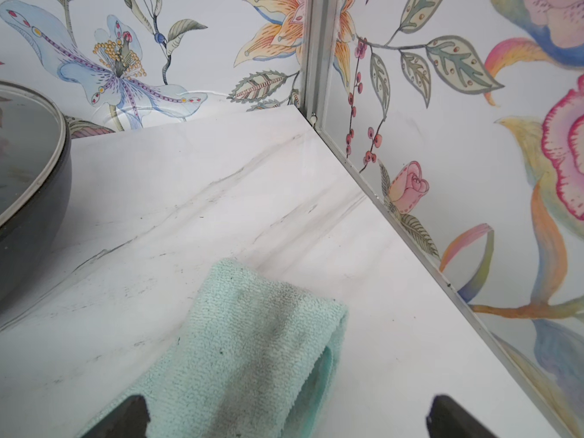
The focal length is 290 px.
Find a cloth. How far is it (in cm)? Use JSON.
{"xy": [234, 391], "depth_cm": 16.8}
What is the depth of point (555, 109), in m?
0.205
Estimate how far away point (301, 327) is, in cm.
17.7
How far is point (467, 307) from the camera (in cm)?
30.8
